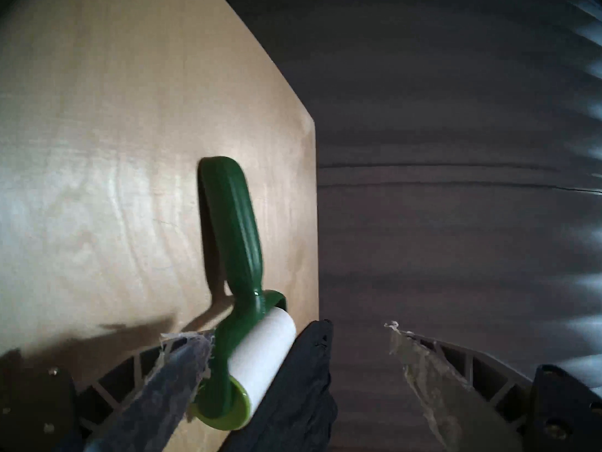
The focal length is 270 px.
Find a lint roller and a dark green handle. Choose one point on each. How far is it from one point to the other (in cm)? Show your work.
Lint roller: pixel (254, 337), depth: about 17.2 cm
Dark green handle: pixel (220, 176), depth: about 16.0 cm
Gap across the image: about 10.3 cm
Depth gap = 17.2 - 16.0 = 1.2 cm
Distance = sqrt(gap across the image^2 + depth gap^2) = sqrt(10.3^2 + 1.2^2) = 10.4 cm
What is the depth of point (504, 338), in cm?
118.7
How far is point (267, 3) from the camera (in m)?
1.006
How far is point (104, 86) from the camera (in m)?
0.090
